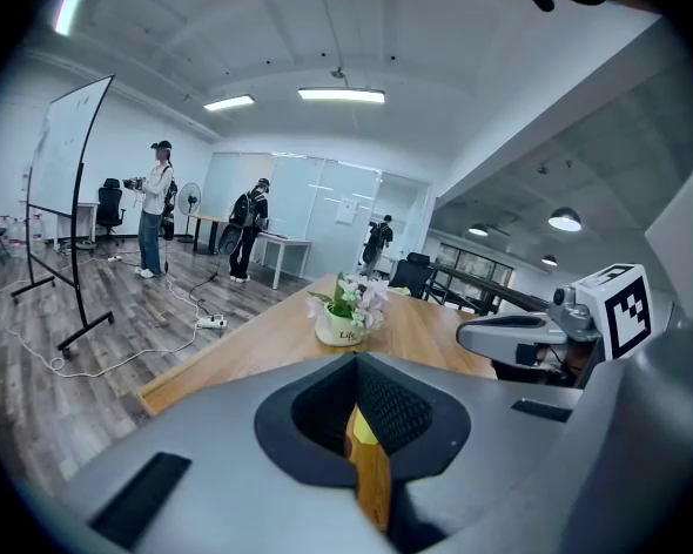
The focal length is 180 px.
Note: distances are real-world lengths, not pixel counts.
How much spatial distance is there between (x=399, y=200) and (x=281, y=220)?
2.557 metres

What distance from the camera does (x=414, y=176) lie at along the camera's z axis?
9.579ft

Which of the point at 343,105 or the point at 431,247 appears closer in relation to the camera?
the point at 343,105

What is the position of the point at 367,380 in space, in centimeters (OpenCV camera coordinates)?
(1.1, 6.0, 9.3)

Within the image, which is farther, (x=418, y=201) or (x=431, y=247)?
(x=431, y=247)

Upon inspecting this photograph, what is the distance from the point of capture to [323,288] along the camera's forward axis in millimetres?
819

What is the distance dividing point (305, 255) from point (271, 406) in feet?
11.634

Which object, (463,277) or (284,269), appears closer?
(463,277)

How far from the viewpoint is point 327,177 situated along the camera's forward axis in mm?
3203

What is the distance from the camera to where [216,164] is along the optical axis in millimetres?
3499

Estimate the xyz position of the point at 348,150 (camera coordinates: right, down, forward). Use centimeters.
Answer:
(1.9, -248.8, 301.7)

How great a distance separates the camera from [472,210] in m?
4.632

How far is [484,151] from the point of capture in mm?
1340

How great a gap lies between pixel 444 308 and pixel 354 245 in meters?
2.558

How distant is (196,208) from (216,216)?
64.1 centimetres

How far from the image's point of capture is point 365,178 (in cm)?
310.7

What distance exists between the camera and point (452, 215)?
486.5 centimetres

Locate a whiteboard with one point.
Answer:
(69, 166)
